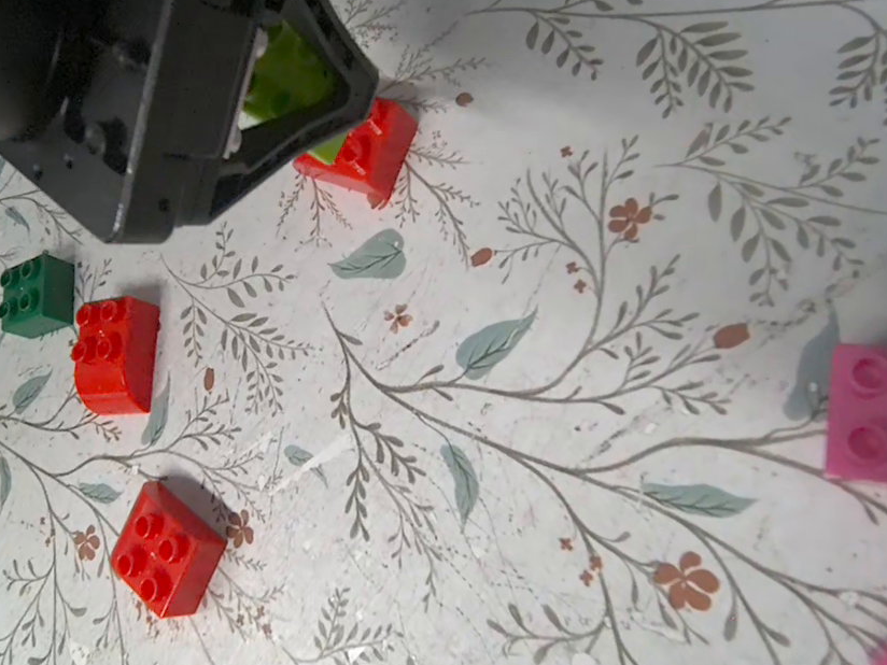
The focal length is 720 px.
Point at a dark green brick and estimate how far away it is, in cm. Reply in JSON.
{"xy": [37, 300], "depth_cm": 35.8}
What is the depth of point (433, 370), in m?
0.262
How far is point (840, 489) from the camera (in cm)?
19.4
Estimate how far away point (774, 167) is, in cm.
21.9
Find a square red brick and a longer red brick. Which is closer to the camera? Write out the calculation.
Square red brick: at (169, 550), depth ≈ 27.9 cm
Longer red brick: at (118, 356), depth ≈ 32.0 cm
Comparison: 27.9 < 32.0
Closer: square red brick
